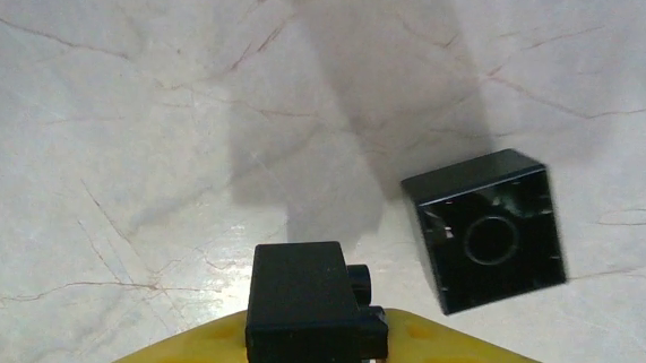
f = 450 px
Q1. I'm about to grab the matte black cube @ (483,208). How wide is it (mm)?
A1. 31 mm

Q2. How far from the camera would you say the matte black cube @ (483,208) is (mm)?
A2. 104 mm

